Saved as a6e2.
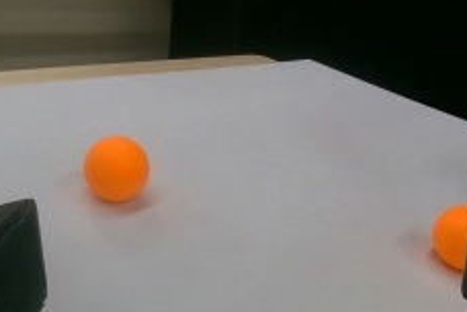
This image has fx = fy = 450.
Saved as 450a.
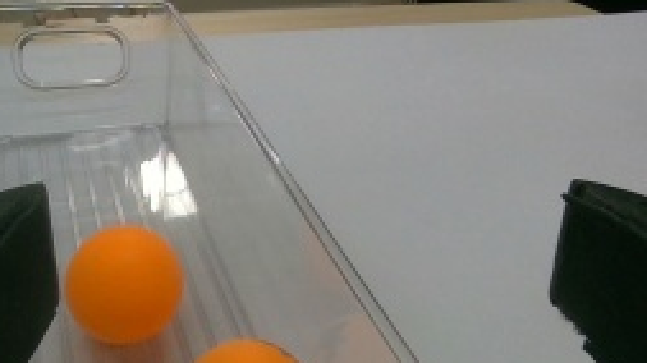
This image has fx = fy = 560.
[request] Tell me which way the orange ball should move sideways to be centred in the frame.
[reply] right
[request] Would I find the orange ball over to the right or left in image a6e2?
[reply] left
